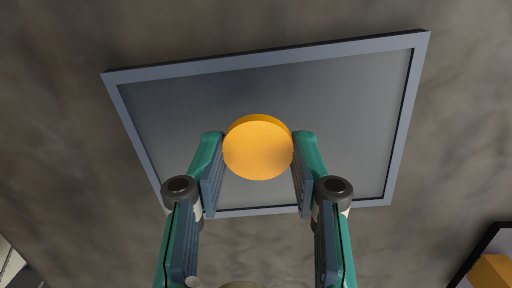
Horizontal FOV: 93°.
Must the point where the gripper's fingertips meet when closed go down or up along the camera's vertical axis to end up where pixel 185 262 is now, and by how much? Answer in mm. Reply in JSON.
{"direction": "down", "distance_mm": 27}

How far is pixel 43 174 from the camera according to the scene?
21.5cm

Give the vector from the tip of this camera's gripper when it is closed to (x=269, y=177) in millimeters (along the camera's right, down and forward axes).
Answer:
(7, 10, 10)

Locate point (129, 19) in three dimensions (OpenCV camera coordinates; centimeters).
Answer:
(-7.6, -7.5, 14.9)

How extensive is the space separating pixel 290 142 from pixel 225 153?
0.037m

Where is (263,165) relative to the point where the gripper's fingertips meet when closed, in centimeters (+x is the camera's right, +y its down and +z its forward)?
(0.3, 0.2, 0.6)

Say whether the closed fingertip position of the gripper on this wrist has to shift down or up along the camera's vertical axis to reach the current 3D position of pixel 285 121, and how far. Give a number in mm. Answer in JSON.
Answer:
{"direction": "up", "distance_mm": 26}

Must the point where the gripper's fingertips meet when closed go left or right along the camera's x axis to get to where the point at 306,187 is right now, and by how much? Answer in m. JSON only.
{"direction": "right", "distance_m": 0.021}

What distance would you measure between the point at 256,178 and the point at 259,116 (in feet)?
0.128

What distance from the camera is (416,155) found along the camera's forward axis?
19.9 cm

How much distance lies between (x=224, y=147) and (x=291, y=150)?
0.121ft

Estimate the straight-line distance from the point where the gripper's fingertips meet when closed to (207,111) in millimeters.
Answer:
60

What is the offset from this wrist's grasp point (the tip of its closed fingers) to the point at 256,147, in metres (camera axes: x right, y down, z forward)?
(-0.001, -0.008, -0.001)

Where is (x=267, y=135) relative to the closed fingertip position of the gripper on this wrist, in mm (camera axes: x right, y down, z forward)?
(5, -15, -5)

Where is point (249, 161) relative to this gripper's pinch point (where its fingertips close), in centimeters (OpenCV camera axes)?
(-0.5, 0.0, 0.4)

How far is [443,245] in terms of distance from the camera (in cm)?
26.1

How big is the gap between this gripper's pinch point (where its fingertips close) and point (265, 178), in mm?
16

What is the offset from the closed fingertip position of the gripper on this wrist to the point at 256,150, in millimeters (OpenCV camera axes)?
(-1, -7, 0)

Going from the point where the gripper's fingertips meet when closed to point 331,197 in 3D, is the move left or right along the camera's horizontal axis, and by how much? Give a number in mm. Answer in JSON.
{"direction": "right", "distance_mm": 28}

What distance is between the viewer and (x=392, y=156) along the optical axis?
187 mm
